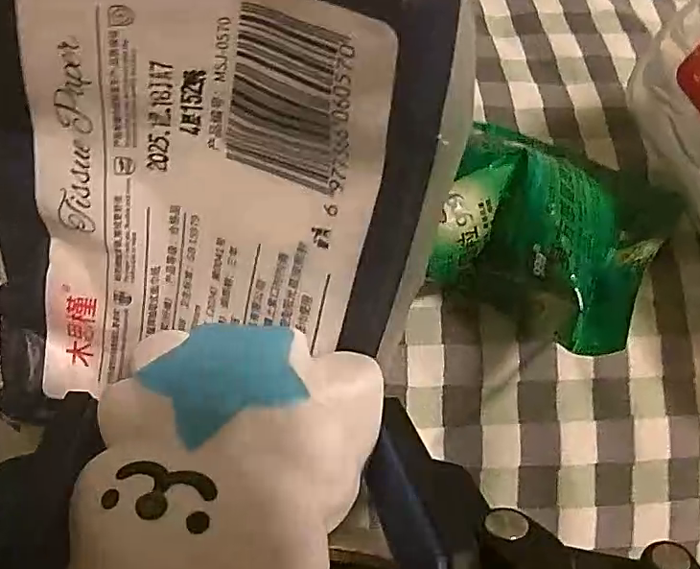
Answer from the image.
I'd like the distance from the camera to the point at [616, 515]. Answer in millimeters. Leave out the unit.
119
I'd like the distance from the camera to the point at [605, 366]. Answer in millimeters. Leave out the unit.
132
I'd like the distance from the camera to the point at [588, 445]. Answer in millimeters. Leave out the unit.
126
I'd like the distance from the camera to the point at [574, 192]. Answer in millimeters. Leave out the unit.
130
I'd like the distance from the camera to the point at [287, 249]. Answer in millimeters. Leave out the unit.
100
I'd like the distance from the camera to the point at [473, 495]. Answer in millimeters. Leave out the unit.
90
